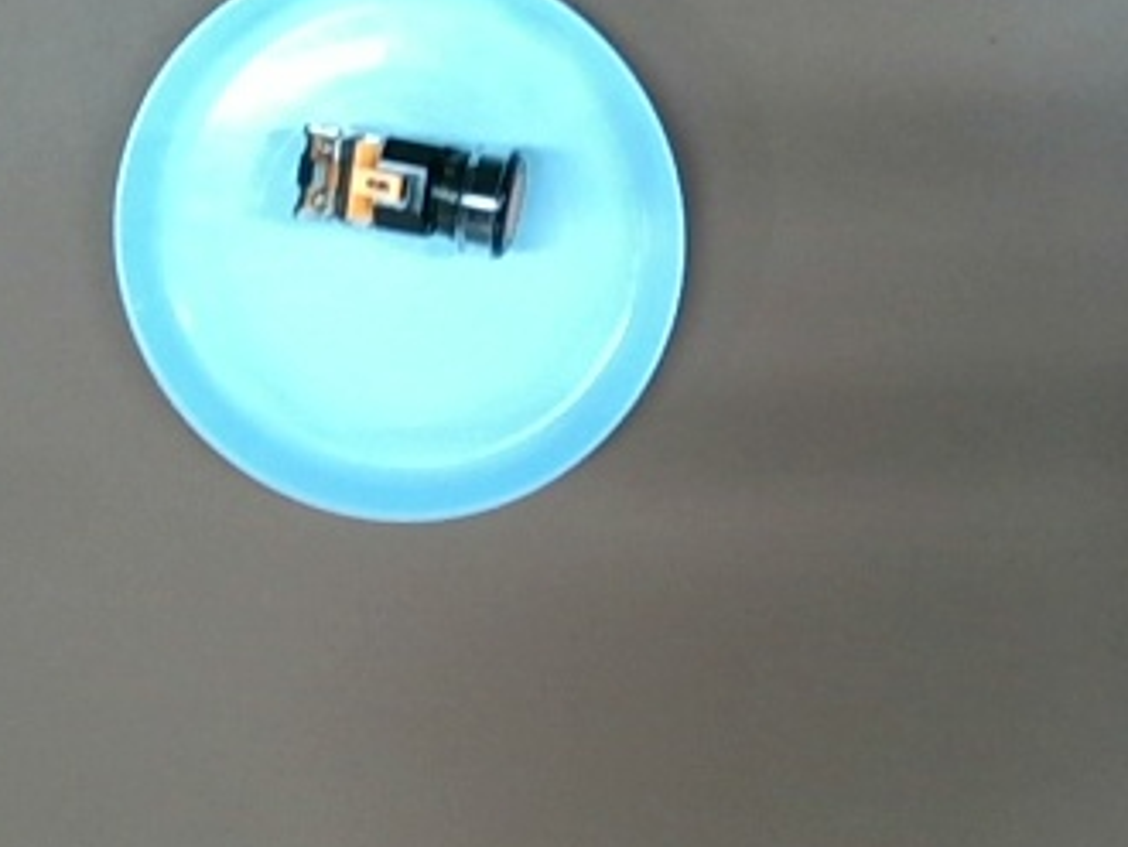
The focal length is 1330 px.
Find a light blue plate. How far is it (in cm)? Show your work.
Location: (374, 373)
Opposite edges: (117, 233), (681, 233)
Apparent size = 681 - 117 = 564 px
Actual size ~ 18.3 cm
Depth = focal length * actual size / apparent size = 1330 * 18.3 / 564 = 43.2 cm
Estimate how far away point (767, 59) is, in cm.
43.4
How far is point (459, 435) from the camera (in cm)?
46.2
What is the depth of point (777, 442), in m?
0.47
